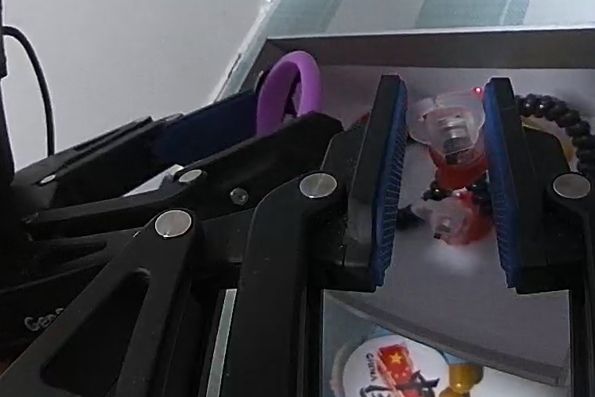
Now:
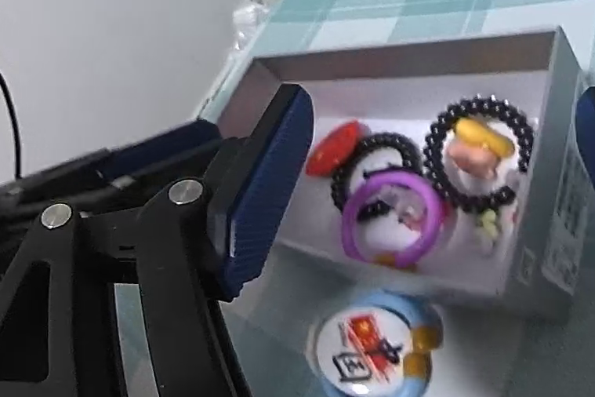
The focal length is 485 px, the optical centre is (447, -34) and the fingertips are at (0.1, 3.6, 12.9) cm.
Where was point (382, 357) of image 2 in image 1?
[415, 393]
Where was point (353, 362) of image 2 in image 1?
[383, 396]
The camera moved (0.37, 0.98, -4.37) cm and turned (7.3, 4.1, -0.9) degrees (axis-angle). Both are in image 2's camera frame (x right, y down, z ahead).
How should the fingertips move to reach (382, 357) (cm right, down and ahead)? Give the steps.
In image 1: (415, 393)
Lens distortion: too large to triangulate
Depth ≈ 14.3 cm
Right of the camera ≈ -2.5 cm
Down from the camera ≈ 15.3 cm
Offset = (right, down, depth) - fingertips = (-2.5, 15.3, 14.3) - (0.1, 3.6, 12.9) = (-2.6, 11.7, 1.4) cm
Between the fingers? no
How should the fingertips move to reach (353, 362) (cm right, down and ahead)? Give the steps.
In image 1: (383, 396)
Lens distortion: too large to triangulate
Depth ≈ 14.2 cm
Right of the camera ≈ -3.7 cm
Down from the camera ≈ 15.7 cm
Offset = (right, down, depth) - fingertips = (-3.7, 15.7, 14.2) - (0.1, 3.6, 12.9) = (-3.8, 12.1, 1.3) cm
Between the fingers? no
